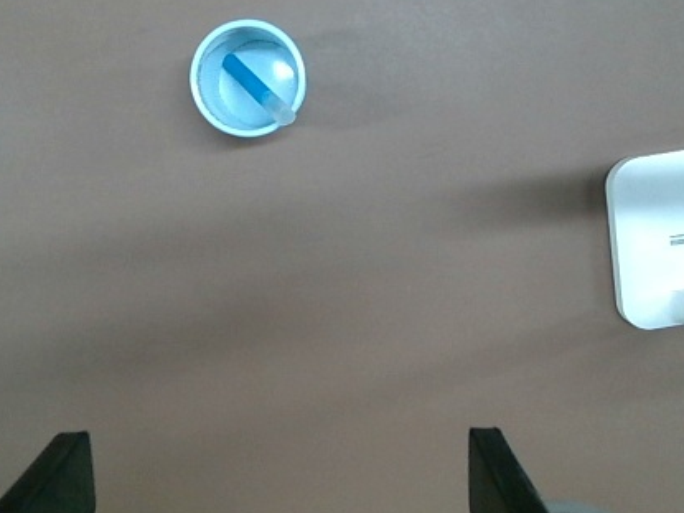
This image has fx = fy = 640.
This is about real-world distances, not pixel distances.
[INFO] the spot at (633, 236)–the spot at (437, 385) distance: 0.236 m.
[INFO] distance camera to the spot at (495, 363): 0.650 m.
[INFO] the spot at (495, 363) / the spot at (351, 172) distance: 0.240 m.
[INFO] the spot at (437, 385) z-depth: 0.653 m.
[INFO] range the spot at (10, 243) to the spot at (643, 305): 0.611 m.
